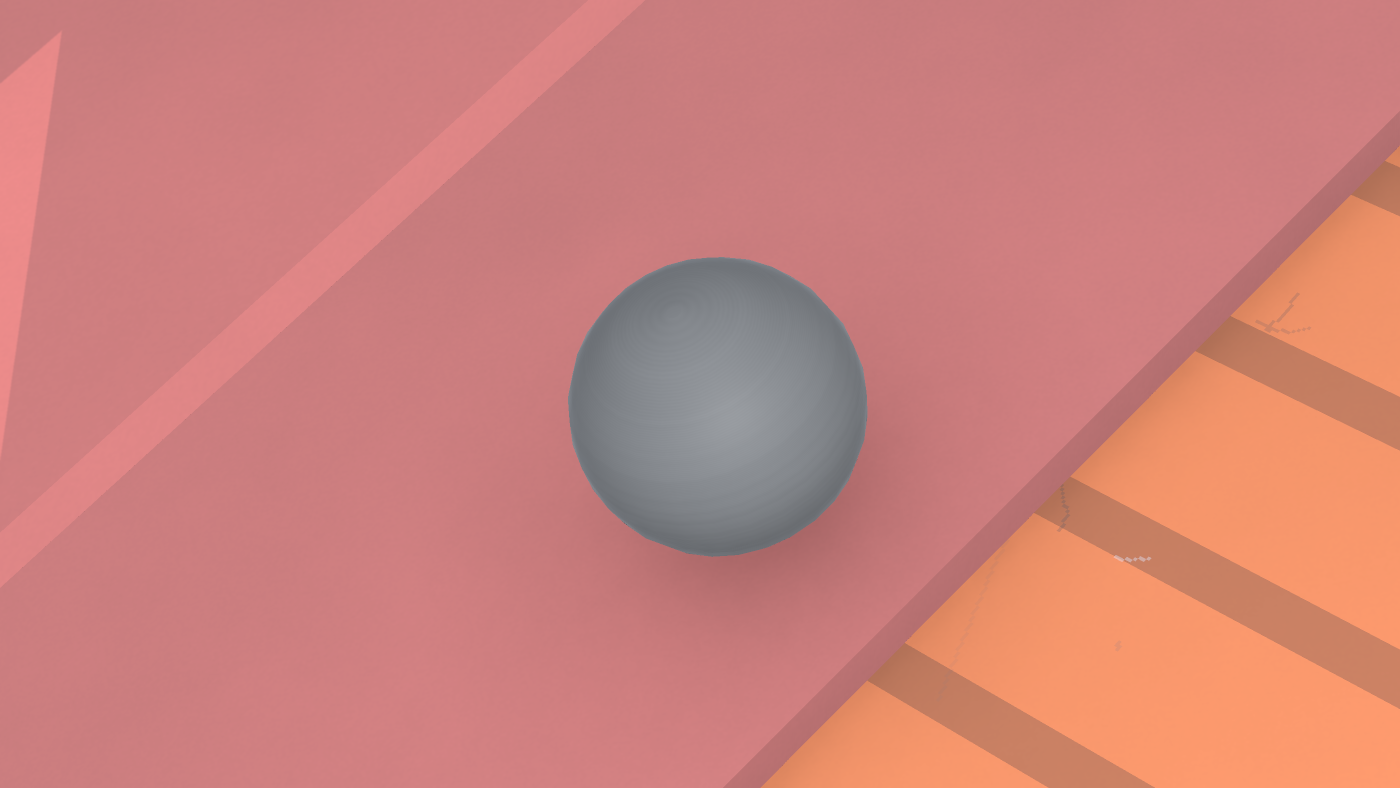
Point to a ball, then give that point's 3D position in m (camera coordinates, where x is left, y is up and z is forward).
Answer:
[717, 406], at (-0.002, -0.002, 0.551)

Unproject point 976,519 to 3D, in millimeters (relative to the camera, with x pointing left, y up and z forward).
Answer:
(-41, -18, 574)

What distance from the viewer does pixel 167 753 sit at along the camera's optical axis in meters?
0.592

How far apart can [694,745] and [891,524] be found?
0.045 m

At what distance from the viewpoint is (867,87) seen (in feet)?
2.090

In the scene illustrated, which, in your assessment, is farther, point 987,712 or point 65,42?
point 987,712

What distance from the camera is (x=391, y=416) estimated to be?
62.3 centimetres

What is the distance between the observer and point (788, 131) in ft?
2.087

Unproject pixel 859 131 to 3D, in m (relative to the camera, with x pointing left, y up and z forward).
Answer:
(-0.026, 0.042, 0.631)

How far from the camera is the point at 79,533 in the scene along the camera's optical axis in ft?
2.056

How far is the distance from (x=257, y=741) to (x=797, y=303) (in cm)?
10.7

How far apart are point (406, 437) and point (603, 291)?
39mm

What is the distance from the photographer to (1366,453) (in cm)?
56.9

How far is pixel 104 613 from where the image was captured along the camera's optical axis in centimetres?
61.4

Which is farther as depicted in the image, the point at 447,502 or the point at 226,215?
the point at 447,502

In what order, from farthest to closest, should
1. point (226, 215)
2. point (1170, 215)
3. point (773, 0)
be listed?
1. point (773, 0)
2. point (1170, 215)
3. point (226, 215)

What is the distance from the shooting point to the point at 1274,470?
57.2 cm

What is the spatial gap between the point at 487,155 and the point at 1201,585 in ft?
0.512
